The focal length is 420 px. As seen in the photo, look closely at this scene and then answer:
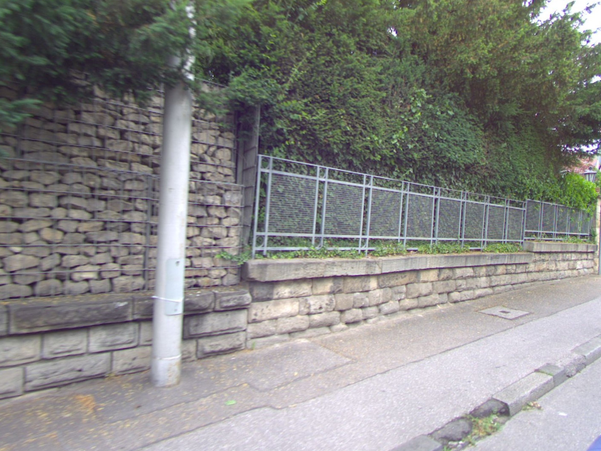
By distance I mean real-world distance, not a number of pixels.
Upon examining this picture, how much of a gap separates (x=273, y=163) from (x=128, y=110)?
1.72 metres

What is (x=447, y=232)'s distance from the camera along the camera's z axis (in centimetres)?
734

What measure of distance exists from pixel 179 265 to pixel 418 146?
4.08 m

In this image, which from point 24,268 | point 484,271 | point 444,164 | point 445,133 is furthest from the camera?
point 484,271

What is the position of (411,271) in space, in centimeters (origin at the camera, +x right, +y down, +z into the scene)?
(159, 63, 616)

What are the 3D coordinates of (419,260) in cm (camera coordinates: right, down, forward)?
(170, 49, 614)

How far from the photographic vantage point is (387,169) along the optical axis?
6267 millimetres

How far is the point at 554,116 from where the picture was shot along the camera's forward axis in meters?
8.87

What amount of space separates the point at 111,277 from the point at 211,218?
107 cm

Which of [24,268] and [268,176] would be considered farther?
[268,176]

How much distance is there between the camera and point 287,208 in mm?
5001

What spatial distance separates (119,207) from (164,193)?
0.51 meters

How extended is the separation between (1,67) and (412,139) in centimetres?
525

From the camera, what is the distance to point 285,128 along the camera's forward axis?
16.1ft

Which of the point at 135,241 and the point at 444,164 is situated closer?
the point at 135,241

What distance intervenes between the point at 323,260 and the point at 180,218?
1.71 m

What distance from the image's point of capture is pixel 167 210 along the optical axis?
3.29 meters

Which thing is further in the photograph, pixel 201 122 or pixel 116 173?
pixel 201 122

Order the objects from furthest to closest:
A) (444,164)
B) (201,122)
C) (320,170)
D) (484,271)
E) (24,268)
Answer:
(484,271) > (444,164) > (320,170) > (201,122) > (24,268)

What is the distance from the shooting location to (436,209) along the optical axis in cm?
711

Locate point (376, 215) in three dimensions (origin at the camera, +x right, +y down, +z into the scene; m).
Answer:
(1.07, -0.13, 6.05)

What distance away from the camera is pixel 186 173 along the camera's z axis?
394 centimetres

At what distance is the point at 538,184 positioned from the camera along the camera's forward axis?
9377 millimetres
